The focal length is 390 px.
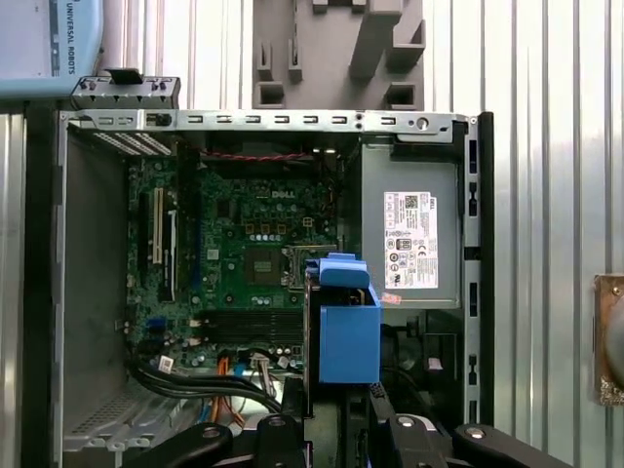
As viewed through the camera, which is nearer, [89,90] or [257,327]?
[89,90]

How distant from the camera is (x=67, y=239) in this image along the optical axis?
319 mm

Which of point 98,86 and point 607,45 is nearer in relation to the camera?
point 98,86

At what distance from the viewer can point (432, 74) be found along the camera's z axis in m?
0.472

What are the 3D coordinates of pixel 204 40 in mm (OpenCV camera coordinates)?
(-131, -241, 466)

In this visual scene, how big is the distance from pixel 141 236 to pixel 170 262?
9.0 cm

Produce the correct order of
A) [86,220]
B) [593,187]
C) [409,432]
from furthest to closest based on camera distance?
[593,187] > [86,220] > [409,432]

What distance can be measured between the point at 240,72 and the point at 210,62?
3.8cm

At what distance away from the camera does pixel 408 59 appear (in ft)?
1.475

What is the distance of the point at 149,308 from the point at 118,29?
33.8 centimetres

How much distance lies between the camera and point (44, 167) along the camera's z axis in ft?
0.950

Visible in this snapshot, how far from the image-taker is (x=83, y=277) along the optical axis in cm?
35.7

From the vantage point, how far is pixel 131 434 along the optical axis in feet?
1.055

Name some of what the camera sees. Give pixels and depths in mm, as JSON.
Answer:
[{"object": "disk", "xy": [348, 332], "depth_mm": 126}, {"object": "grey box", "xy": [410, 175], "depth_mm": 310}]

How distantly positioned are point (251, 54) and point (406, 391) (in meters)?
0.432

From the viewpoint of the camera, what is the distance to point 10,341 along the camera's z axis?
458mm

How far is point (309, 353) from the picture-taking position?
0.135 m

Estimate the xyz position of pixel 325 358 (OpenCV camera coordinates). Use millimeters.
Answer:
(4, 39, 126)
